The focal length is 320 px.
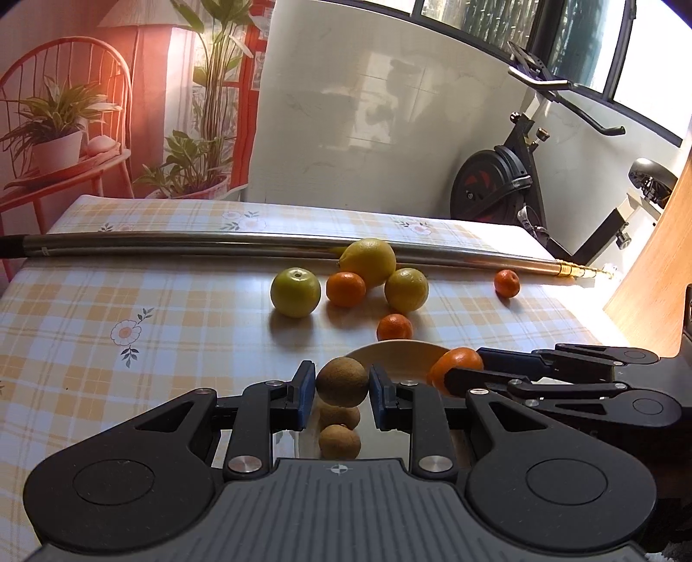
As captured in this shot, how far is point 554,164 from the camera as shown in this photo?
1159 mm

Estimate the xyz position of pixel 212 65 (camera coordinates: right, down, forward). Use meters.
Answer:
(-0.378, -0.682, 0.735)

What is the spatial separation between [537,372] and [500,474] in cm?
17.2

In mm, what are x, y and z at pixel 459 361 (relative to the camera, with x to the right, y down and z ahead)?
(78, 44, 200)

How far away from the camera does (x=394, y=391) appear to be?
0.110m

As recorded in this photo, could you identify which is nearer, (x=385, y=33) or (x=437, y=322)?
(x=437, y=322)

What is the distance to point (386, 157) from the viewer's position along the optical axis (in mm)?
1452

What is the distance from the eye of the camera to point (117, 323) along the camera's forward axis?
0.250 meters

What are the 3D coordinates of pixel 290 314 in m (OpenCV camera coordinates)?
(-0.045, 0.018, 0.296)

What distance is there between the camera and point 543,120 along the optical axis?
3.855 ft

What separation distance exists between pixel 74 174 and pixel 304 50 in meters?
0.974

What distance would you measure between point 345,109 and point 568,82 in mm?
921

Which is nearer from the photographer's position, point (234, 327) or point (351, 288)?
point (234, 327)

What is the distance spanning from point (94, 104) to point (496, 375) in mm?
904

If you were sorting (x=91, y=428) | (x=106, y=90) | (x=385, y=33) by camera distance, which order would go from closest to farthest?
1. (x=91, y=428)
2. (x=106, y=90)
3. (x=385, y=33)

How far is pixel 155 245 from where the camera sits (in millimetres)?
321

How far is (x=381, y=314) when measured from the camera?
342 mm

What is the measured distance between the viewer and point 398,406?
0.102 meters

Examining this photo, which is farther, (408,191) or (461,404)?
(408,191)

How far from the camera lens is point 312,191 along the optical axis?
1491 millimetres

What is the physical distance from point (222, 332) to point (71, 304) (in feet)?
0.562

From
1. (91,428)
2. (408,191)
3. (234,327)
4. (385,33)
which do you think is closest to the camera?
(91,428)

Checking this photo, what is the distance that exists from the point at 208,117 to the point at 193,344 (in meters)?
0.885
